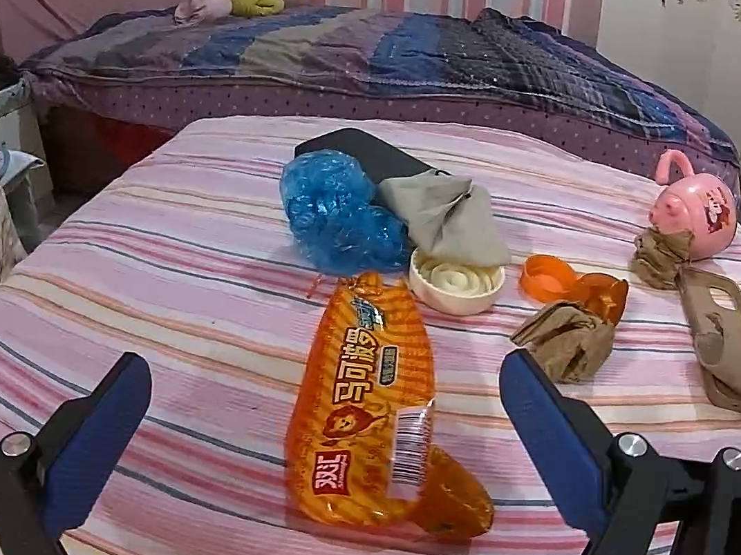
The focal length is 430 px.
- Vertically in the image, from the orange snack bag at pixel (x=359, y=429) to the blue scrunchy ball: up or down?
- Up.
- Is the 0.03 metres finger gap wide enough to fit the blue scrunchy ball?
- Nope.
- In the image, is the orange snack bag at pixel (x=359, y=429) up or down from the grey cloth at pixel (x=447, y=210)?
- Down.
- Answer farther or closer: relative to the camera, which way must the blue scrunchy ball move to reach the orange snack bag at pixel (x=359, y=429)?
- Closer.
